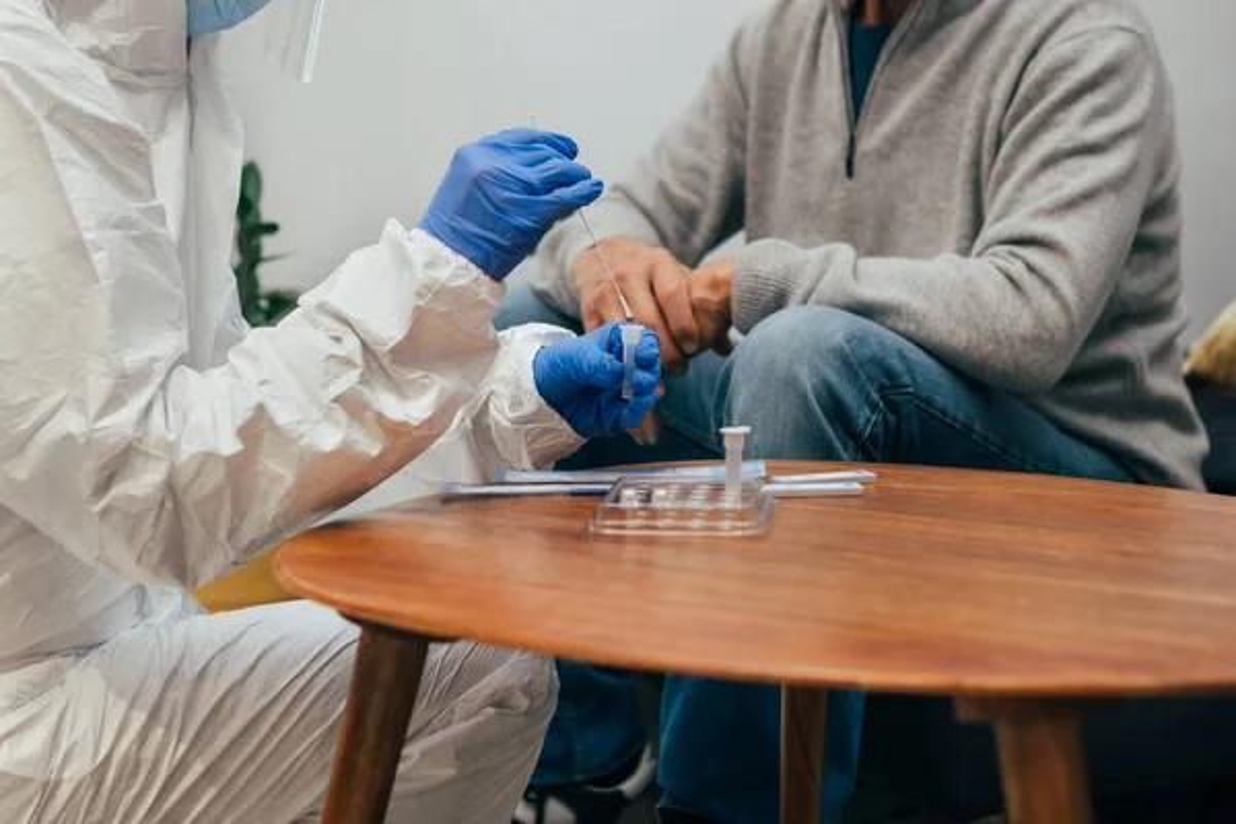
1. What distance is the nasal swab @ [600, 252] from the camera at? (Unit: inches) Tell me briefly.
From the viewpoint of this photo, the nasal swab @ [600, 252] is 49.8 inches away.
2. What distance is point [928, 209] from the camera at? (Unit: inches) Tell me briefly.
From the viewpoint of this photo, point [928, 209] is 53.0 inches away.
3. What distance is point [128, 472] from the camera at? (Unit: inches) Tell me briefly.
From the viewpoint of this photo, point [128, 472] is 33.8 inches away.
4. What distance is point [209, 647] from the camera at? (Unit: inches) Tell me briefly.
From the viewpoint of this photo, point [209, 647] is 37.9 inches away.
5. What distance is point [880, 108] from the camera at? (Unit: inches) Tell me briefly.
From the viewpoint of this photo, point [880, 108] is 53.9 inches away.
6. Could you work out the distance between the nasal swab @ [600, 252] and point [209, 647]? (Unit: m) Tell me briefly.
The distance of the nasal swab @ [600, 252] from point [209, 647] is about 0.425 metres.
